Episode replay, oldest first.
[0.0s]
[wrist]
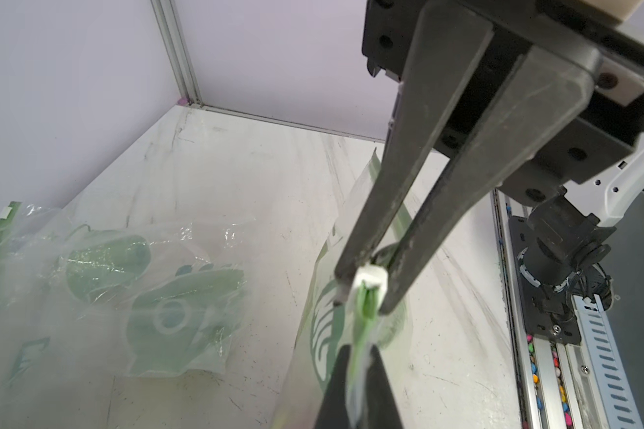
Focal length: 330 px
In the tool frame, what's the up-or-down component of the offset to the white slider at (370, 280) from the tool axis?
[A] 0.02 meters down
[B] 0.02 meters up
B
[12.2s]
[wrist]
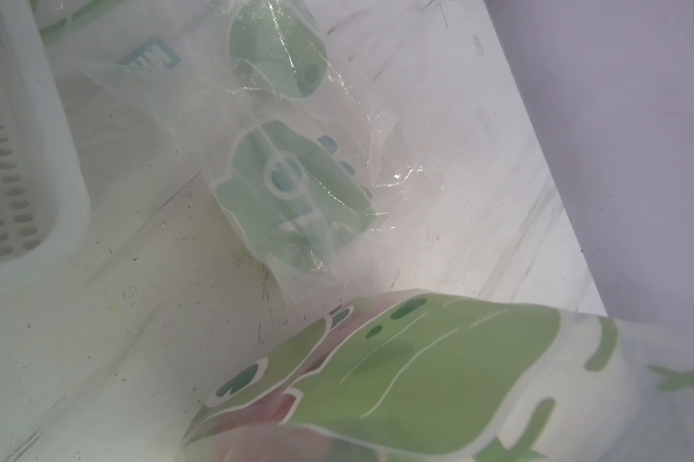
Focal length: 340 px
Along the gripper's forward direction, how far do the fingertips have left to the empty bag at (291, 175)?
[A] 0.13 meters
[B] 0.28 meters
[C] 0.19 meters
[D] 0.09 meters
B
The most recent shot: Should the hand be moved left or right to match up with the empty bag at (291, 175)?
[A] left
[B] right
A
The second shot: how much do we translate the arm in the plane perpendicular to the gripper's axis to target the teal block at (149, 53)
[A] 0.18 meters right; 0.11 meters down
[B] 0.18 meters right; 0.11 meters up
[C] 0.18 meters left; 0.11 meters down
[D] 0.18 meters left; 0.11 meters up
D
